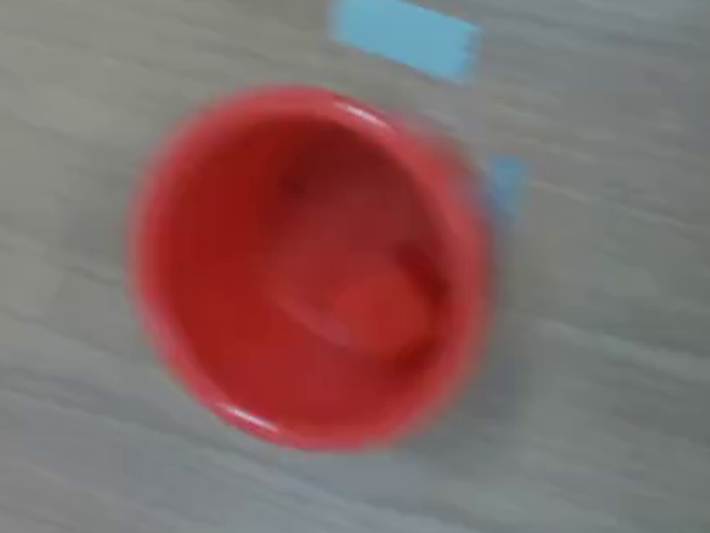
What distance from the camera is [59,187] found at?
37.9 centimetres

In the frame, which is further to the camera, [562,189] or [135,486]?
[135,486]

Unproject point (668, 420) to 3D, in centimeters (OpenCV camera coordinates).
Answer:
(9.8, 4.8, 33.4)

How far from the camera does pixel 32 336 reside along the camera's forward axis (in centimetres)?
39.5

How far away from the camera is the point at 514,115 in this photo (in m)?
0.328

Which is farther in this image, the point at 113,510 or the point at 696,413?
the point at 113,510

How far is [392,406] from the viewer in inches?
11.13

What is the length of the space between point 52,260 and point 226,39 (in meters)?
0.103

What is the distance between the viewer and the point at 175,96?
0.359 meters

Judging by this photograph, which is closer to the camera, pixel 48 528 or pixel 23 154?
pixel 23 154

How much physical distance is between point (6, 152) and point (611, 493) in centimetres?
23.5

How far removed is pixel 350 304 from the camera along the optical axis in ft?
1.156

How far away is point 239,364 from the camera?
31.8 cm

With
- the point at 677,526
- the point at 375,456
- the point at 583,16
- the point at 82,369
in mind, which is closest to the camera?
the point at 583,16

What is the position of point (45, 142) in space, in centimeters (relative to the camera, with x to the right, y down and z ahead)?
(-10.5, -4.3, 37.7)

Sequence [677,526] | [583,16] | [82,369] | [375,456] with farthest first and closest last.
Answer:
[82,369], [375,456], [677,526], [583,16]

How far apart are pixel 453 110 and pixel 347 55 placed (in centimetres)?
3.8

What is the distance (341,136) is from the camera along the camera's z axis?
34.0cm

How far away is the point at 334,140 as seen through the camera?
13.42 inches

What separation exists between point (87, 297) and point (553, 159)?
17.1cm

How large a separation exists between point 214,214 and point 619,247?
0.123m

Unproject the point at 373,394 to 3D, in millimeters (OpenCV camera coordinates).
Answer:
(5, 37, 313)

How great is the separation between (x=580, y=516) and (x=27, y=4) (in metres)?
0.249
